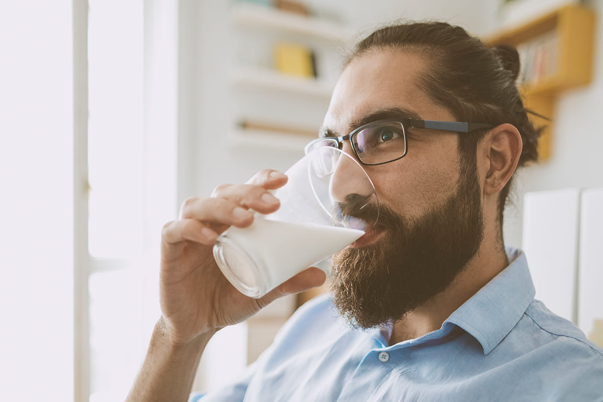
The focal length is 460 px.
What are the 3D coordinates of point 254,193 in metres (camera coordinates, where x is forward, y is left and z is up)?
(0.70, 0.07, 0.01)

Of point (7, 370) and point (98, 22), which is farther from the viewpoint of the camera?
point (98, 22)

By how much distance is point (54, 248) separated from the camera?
188 cm

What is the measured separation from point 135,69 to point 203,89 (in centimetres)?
37

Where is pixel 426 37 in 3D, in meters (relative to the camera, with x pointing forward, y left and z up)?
(1.13, -0.31, 0.40)

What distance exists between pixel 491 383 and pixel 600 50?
2435 mm

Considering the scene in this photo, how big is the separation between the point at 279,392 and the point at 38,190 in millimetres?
1323

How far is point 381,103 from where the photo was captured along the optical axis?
3.32ft

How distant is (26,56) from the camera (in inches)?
70.3

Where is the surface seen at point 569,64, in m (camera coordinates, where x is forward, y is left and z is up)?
(2.49, -1.44, 0.74)

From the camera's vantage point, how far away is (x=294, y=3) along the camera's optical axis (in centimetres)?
279

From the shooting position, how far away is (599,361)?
0.77 m

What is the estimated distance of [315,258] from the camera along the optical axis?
0.71m

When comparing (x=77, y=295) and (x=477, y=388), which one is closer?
(x=477, y=388)

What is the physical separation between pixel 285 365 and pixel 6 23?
160 cm

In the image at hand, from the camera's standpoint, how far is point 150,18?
2549 mm

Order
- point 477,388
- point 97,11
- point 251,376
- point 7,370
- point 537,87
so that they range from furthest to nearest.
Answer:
point 537,87
point 97,11
point 7,370
point 251,376
point 477,388

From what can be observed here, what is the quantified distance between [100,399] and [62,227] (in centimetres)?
90

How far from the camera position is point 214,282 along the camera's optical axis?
3.27ft

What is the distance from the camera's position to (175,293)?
0.92 meters

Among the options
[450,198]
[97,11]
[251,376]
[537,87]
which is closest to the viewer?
[450,198]

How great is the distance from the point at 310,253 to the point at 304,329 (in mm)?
646

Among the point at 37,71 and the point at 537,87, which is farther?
the point at 537,87
